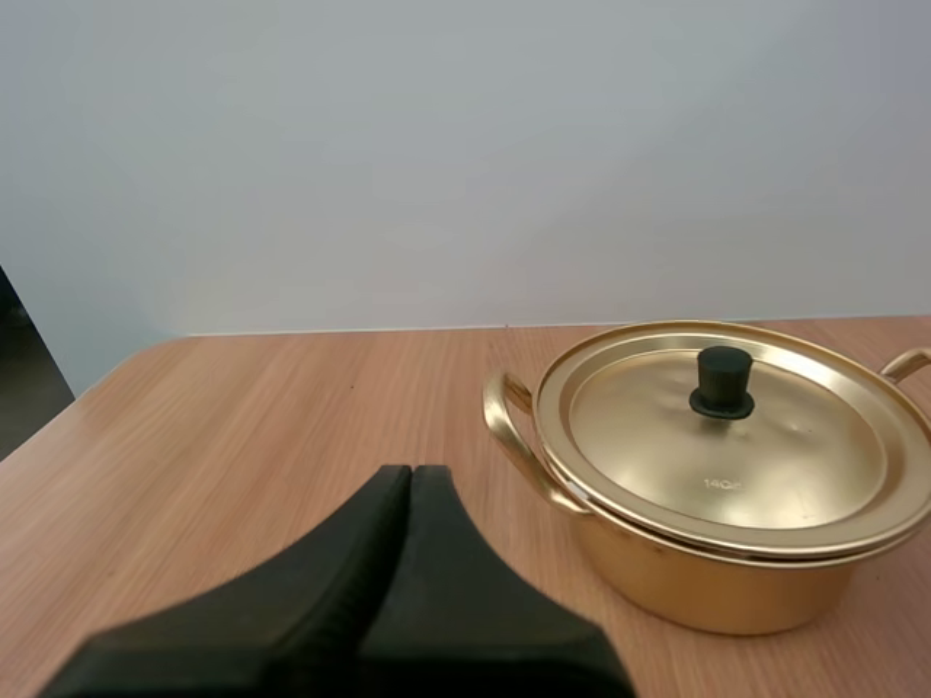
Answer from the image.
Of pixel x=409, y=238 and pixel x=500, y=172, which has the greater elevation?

pixel x=500, y=172

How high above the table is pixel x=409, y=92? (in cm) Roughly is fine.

19

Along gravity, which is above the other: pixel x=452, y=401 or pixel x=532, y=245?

pixel x=532, y=245

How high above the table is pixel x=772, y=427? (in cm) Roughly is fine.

7

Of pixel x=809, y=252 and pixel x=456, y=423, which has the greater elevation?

pixel x=809, y=252

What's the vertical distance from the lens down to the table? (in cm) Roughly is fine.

23

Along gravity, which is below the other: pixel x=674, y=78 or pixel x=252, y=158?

pixel x=252, y=158

